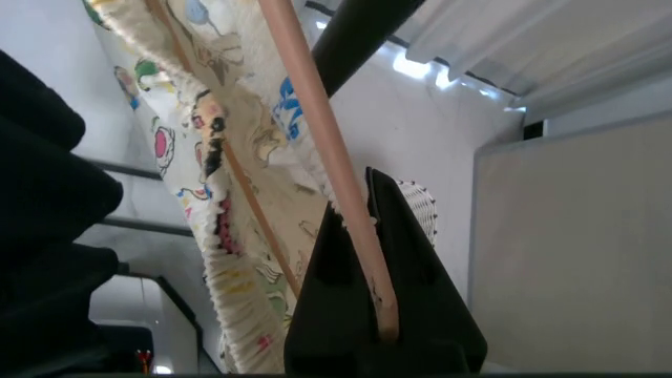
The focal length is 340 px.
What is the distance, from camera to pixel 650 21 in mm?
1039

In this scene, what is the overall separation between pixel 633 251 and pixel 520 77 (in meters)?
0.806

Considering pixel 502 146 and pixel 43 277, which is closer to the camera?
pixel 43 277

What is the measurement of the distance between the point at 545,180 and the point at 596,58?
49.5 cm

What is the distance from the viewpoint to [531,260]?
43.78 inches

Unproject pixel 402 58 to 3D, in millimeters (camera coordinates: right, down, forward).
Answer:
(269, -499, 1299)

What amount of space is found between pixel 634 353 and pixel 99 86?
1.583 m

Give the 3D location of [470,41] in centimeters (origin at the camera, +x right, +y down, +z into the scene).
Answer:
(49.0, -51.9, 119.0)

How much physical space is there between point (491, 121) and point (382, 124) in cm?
53.8

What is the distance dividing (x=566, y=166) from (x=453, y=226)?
0.444m

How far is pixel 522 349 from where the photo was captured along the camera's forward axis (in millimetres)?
1070

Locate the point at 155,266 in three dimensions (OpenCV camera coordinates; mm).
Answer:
(-499, 221, 952)

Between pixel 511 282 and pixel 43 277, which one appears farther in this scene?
pixel 511 282

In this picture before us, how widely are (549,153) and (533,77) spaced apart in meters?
0.407

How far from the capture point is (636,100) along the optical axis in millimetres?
1020

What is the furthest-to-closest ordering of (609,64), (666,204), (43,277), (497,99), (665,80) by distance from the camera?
(497,99)
(609,64)
(665,80)
(666,204)
(43,277)

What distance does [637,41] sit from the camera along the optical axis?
3.586 ft

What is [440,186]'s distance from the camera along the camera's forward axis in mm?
1332

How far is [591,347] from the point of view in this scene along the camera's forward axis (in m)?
0.914

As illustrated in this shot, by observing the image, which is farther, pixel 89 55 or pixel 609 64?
pixel 609 64

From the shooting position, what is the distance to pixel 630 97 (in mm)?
1062

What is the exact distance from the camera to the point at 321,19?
47.21 inches

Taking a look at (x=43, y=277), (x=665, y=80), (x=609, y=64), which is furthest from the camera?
(x=609, y=64)
